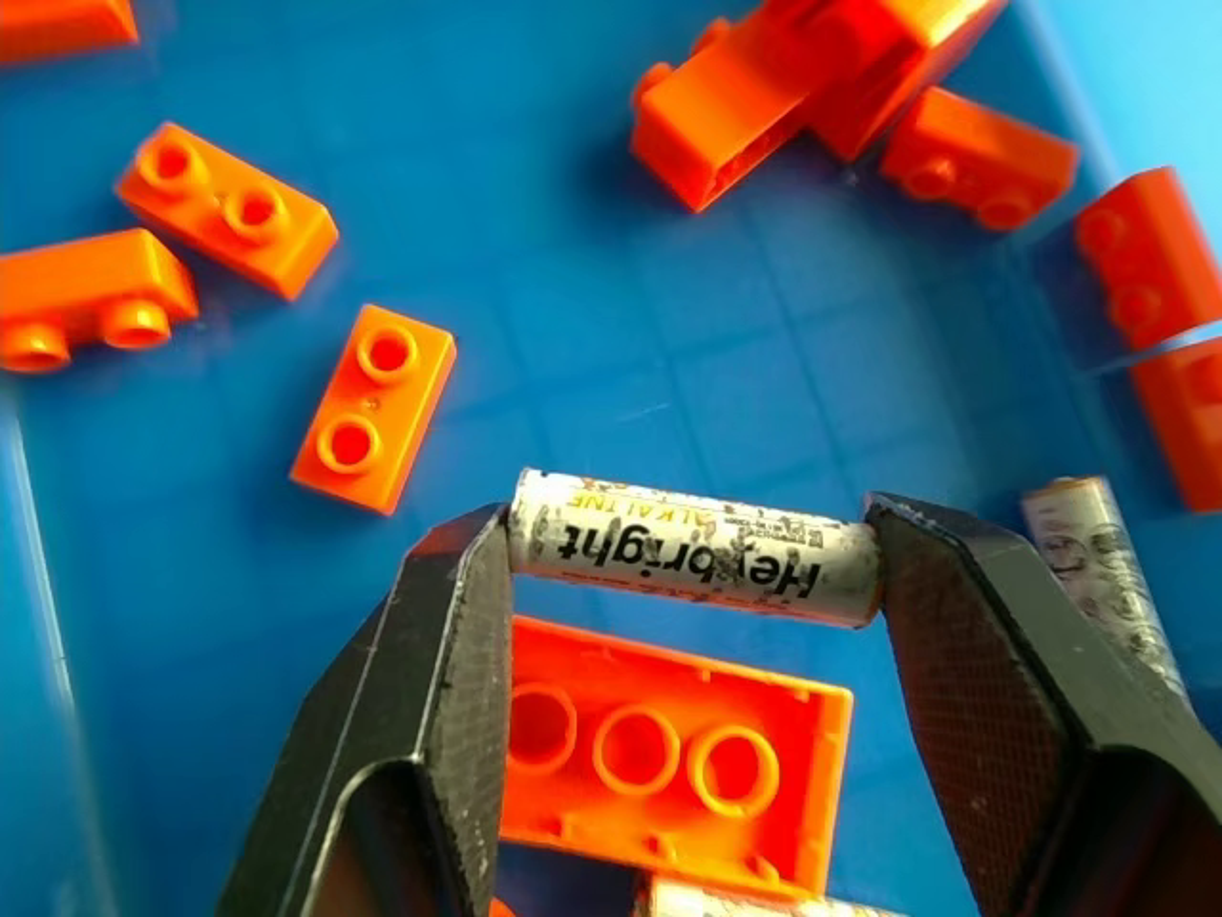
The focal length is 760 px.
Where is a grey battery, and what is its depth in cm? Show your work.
Pixel: (694, 553)
Endpoints: (510, 518), (877, 578)
Size in pixels = √((877 - 510)² + (578 - 518)²) = 372 px
Real size ≈ 4.9 cm
Distance = focal length · real size / size in pixels = 760 · 4.9 / 372 = 10.0 cm
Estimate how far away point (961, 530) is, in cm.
8.4
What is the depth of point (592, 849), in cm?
10.5
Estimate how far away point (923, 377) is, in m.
0.143
